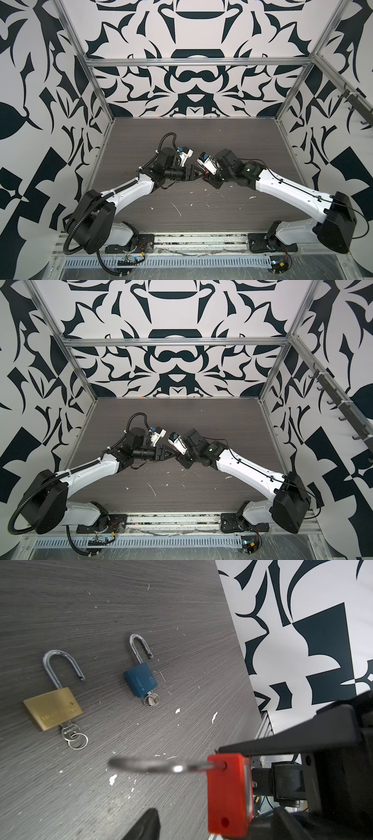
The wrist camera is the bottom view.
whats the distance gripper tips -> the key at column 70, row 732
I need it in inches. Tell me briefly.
The key at column 70, row 732 is located 6.5in from the end effector's fingertips.

